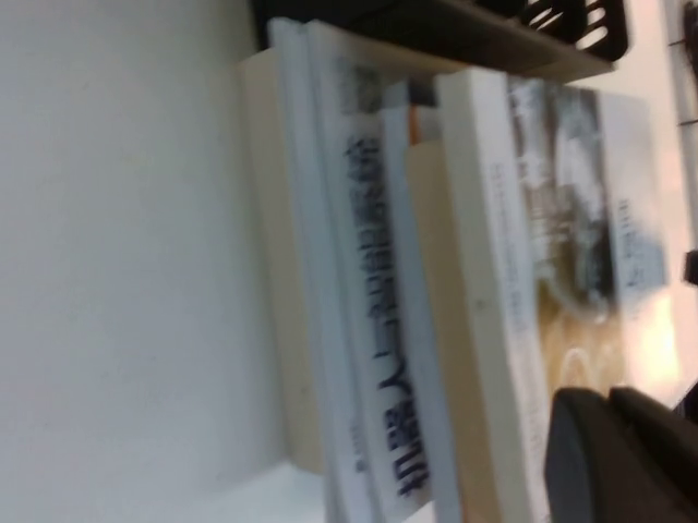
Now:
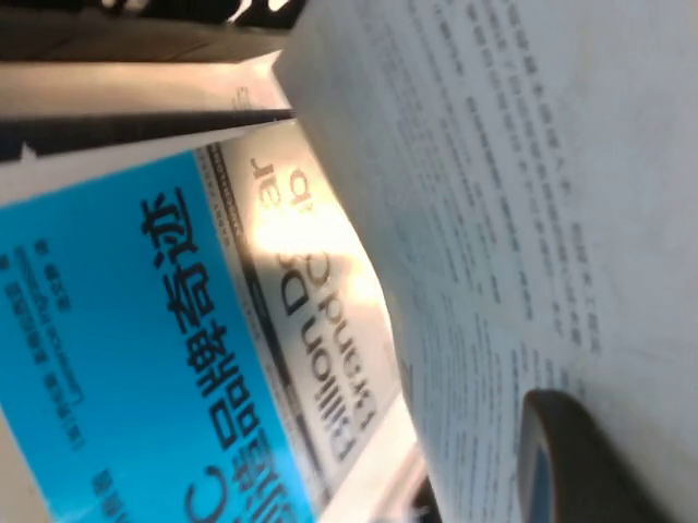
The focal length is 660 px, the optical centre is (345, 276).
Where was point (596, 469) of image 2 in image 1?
on the gripper
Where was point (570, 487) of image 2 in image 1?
on the gripper
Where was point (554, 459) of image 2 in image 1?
on the gripper
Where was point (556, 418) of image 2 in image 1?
on the gripper
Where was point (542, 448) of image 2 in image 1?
on the gripper
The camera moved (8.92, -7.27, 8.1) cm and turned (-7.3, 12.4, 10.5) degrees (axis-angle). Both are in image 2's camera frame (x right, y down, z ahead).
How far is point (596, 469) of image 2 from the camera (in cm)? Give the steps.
In image 1: it moves with the camera, so can't triangulate
Depth ~ 8.4 cm
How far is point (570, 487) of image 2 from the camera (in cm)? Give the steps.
In image 1: it moves with the camera, so can't triangulate
Depth ~ 8.0 cm
